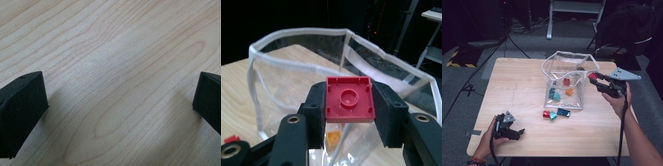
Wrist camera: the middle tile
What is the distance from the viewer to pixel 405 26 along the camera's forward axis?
1.836 m

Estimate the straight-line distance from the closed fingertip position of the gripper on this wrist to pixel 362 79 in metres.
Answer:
0.014

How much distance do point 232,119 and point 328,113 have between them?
352 mm

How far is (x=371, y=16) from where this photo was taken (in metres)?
1.916

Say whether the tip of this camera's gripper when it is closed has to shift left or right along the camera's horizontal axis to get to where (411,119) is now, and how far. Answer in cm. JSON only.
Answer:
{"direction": "right", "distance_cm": 2.3}

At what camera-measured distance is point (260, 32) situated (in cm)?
129.4

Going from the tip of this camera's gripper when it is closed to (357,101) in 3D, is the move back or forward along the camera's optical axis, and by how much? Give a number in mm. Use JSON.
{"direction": "back", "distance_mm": 17}

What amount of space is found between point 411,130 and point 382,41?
1.982 metres

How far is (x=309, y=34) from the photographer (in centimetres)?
31.6

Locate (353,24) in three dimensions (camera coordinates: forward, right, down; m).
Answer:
(1.536, 0.225, -0.601)

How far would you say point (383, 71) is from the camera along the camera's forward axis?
310 mm

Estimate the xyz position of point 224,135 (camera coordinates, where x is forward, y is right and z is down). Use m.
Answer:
(0.321, -0.224, 0.111)

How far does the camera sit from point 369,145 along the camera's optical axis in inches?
13.08

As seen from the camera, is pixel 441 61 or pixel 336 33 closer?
pixel 336 33

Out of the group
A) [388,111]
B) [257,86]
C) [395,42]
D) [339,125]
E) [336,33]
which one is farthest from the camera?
[395,42]

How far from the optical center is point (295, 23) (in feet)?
4.917

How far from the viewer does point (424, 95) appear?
1.539 metres

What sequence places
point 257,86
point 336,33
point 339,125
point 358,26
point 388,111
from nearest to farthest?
1. point 388,111
2. point 257,86
3. point 336,33
4. point 339,125
5. point 358,26

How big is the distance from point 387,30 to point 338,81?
6.287 ft

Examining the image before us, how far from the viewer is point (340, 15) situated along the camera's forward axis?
1.582 m

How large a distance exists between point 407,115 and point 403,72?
0.776 ft

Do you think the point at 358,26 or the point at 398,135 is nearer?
the point at 398,135

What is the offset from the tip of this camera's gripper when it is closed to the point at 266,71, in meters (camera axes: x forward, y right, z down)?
(0.108, -0.107, -0.024)

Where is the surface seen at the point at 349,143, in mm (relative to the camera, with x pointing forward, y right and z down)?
(332, 41, 135)

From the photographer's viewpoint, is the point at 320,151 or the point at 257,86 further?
the point at 320,151

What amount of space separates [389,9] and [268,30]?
4.457 feet
